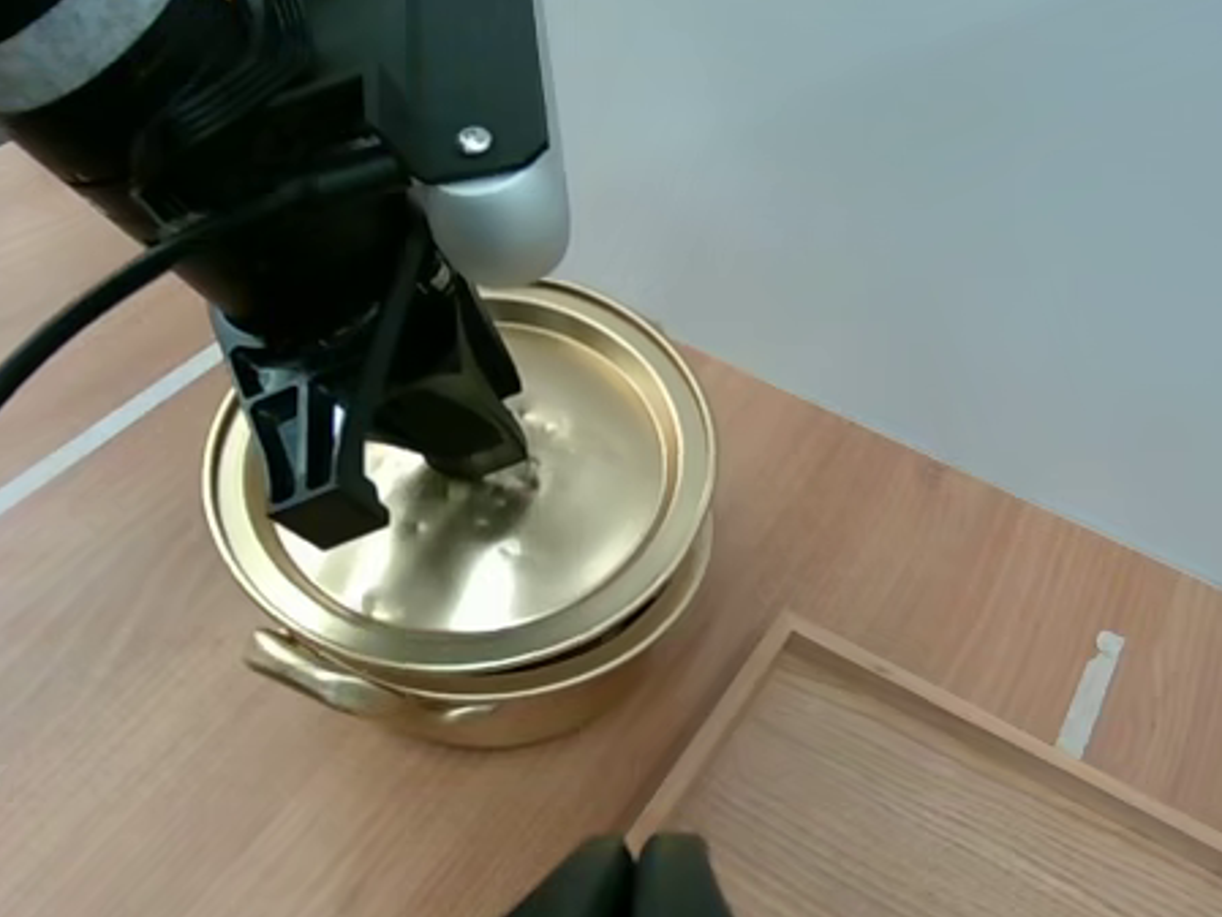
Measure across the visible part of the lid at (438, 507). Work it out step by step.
True span ≈ 16.6 cm
Edge pixels: (245, 588), (700, 398)
Apparent span = √((700 − 245)² + (588 − 398)²) = 493 px
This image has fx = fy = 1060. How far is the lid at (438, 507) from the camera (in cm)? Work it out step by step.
Depth = focal length × true span / apparent span = 1060 × 16.6 / 493 = 35.7 cm
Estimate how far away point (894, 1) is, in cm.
39.1
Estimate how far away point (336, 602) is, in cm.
33.3
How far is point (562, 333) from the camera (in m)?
0.399
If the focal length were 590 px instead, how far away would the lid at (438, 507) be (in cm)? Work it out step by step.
Depth = focal length × true span / apparent span = 590 × 16.6 / 493 = 19.9 cm
